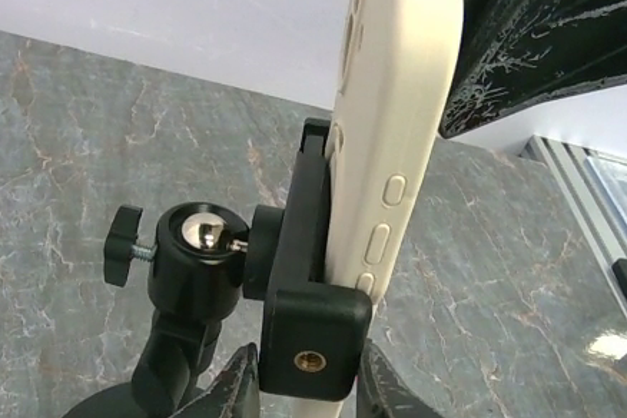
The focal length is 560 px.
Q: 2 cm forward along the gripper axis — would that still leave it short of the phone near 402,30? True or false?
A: false
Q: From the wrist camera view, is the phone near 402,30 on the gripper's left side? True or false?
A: false
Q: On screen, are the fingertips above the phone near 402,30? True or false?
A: false
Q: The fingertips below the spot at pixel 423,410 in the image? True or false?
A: false
